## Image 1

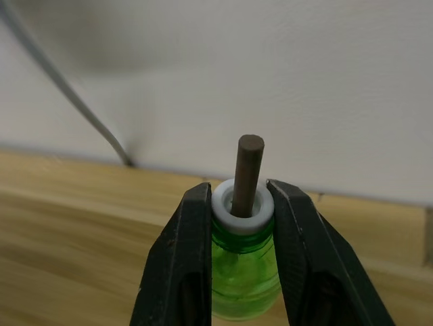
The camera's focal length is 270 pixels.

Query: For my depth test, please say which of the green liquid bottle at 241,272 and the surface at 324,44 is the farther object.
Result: the surface at 324,44
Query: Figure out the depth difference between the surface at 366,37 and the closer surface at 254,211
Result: approx. 4.7 cm
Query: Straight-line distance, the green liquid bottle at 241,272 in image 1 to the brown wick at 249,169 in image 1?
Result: approx. 3.8 cm
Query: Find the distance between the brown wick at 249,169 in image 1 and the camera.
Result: approx. 7.5 cm
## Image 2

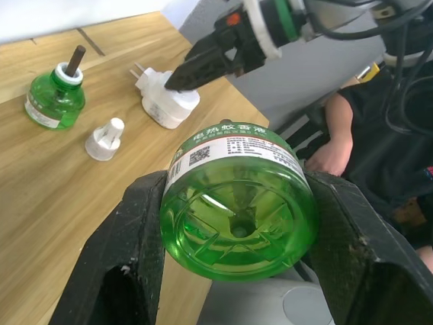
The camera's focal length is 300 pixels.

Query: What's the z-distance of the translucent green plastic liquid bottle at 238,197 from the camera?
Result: approx. 8.0 cm
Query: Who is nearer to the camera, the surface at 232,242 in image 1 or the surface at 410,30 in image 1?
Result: the surface at 232,242 in image 1
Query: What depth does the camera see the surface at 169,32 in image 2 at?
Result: approx. 52.5 cm
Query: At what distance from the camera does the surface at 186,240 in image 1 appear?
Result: approx. 6.5 cm
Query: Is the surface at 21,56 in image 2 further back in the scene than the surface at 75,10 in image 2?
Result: nope
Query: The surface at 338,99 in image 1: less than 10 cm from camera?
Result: nope
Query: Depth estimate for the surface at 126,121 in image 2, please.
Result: approx. 33.0 cm
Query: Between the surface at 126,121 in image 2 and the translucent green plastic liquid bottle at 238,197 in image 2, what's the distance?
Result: approx. 27.6 cm
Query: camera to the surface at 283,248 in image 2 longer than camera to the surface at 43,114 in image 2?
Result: nope
